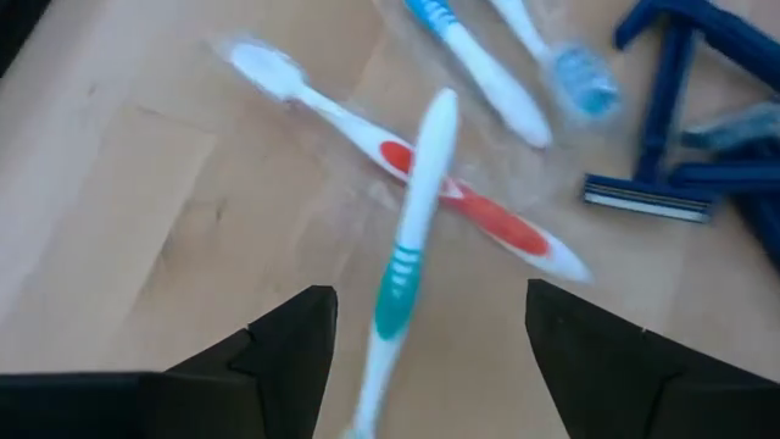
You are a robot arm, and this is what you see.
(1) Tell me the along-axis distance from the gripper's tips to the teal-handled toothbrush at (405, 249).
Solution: 29 millimeters
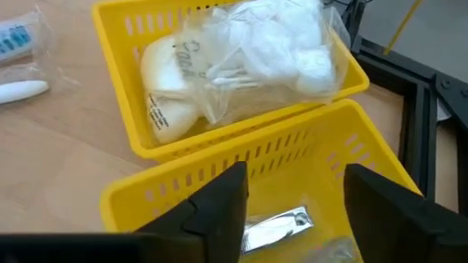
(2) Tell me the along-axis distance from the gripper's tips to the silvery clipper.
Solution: 51 millimeters
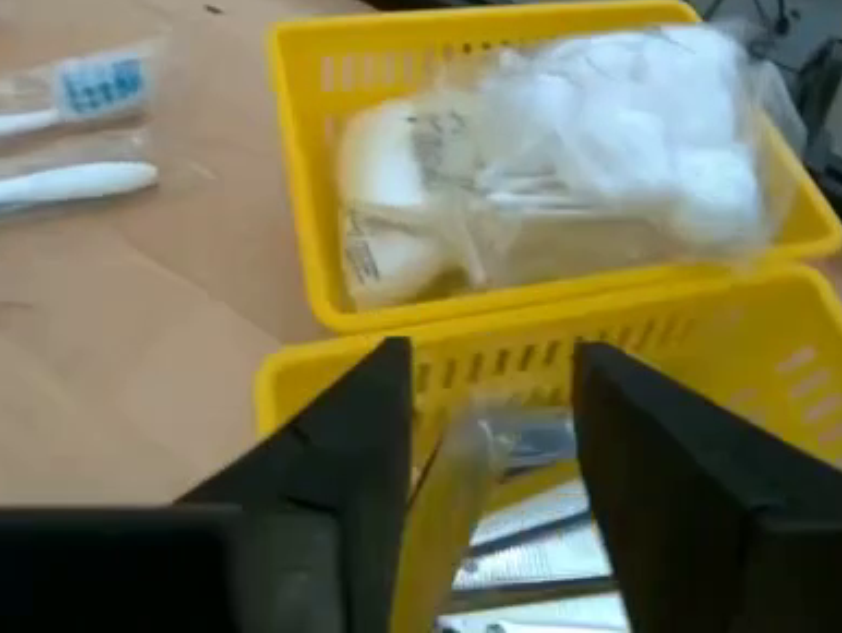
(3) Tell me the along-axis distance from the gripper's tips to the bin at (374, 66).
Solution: 148 millimeters
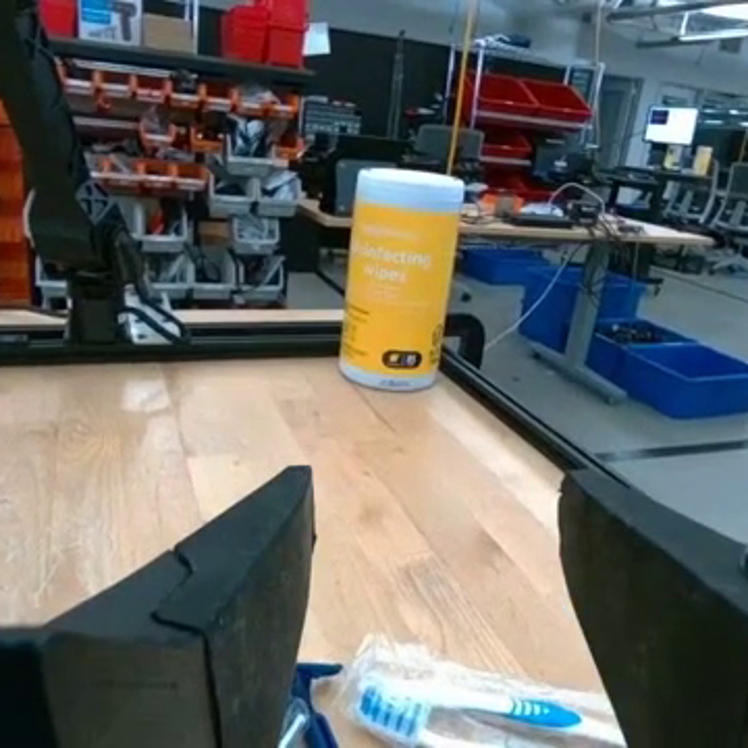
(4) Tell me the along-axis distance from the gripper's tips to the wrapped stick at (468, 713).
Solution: 144 millimeters
